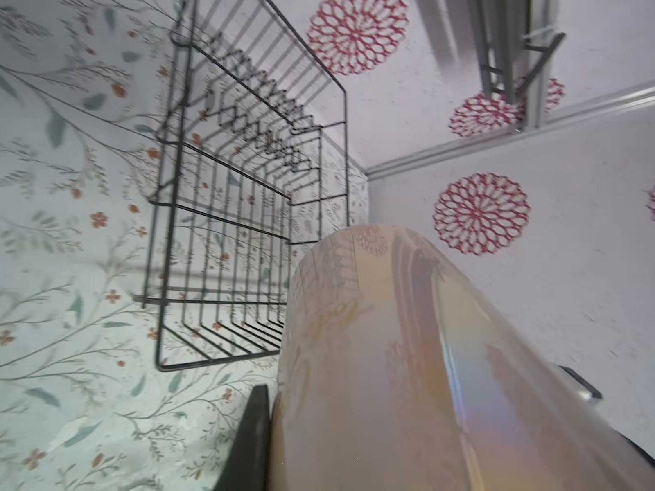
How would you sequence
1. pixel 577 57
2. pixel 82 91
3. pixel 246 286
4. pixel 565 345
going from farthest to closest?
pixel 565 345, pixel 577 57, pixel 246 286, pixel 82 91

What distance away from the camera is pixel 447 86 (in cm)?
63.6

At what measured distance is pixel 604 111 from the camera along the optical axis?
696 mm

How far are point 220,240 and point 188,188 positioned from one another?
0.084 meters

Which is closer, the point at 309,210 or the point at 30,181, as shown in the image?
the point at 30,181

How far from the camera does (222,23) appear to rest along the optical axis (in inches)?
16.85

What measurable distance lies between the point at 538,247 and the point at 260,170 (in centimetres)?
66.5

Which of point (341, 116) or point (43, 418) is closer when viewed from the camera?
point (43, 418)

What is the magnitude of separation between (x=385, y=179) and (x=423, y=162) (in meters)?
0.127

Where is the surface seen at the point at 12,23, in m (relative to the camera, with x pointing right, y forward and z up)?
(-0.298, 0.213, 0.200)

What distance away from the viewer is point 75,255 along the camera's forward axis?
0.792 feet

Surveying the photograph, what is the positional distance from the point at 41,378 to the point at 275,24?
0.553 meters

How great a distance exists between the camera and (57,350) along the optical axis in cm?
22.3

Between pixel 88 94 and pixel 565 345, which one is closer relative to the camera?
pixel 88 94

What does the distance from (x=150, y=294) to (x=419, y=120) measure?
712 mm

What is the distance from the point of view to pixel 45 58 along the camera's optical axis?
23.2 centimetres

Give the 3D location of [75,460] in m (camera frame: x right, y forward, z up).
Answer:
(-0.240, 0.229, -0.195)

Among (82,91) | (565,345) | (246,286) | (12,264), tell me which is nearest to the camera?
(12,264)

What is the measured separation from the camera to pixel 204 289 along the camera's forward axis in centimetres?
36.4

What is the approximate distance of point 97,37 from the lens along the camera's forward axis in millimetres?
275

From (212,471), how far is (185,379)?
12.9cm

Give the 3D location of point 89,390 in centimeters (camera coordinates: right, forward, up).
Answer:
(-23.9, 24.3, -13.8)

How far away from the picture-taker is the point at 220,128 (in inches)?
16.38
